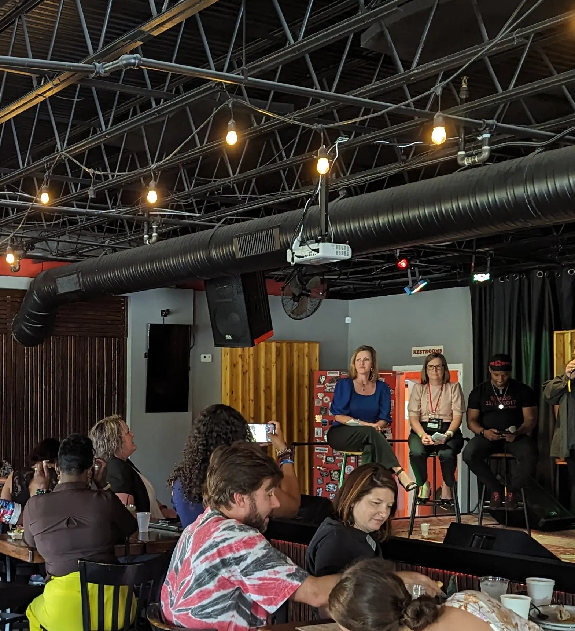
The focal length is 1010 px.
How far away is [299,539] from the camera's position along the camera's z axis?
218 inches

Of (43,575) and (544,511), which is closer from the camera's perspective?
(43,575)

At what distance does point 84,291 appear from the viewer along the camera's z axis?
415 inches

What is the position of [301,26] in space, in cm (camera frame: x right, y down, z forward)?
(9, -162, 581)

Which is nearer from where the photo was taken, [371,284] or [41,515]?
[41,515]

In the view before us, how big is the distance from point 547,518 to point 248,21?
21.1 ft

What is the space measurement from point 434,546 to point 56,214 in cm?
728

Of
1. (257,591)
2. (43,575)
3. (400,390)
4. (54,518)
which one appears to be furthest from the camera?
(400,390)

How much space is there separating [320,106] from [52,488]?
9.17 feet

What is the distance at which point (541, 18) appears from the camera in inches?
210

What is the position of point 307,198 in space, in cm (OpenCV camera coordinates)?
(18, -99, 868)

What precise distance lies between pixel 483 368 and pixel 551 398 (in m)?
5.99

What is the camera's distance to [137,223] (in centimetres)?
1133

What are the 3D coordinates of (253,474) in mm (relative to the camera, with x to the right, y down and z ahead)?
(-108, 498, 3147)

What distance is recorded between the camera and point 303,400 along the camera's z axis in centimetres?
1365

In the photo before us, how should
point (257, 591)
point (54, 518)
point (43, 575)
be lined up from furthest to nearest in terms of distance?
point (43, 575) > point (54, 518) > point (257, 591)

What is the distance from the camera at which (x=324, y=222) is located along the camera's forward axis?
5934 millimetres

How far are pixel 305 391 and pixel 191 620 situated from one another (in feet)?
35.0

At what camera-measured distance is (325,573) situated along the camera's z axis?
348 cm

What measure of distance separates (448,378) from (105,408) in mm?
5012

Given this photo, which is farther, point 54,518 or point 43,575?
point 43,575

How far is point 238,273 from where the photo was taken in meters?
8.90

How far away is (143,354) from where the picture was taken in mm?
12813
